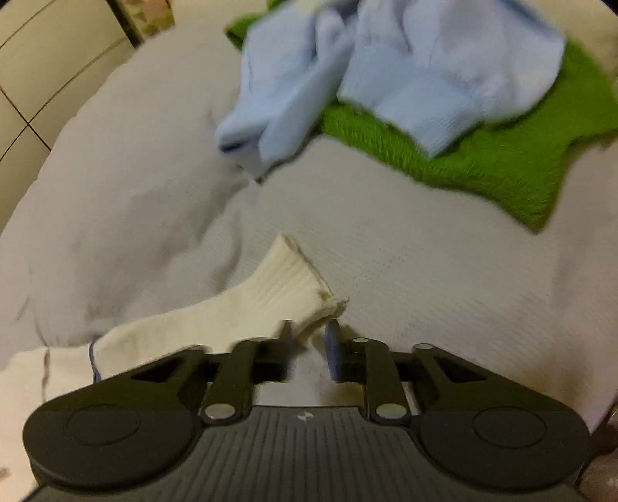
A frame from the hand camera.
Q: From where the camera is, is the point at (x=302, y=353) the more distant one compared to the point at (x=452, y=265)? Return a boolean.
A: true
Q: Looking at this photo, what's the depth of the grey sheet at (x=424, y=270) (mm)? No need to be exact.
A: I'd say 158 mm.
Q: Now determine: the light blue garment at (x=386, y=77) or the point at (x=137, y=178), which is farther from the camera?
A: Probably the point at (x=137, y=178).
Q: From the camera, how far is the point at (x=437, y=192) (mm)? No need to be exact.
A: 166 mm from the camera.
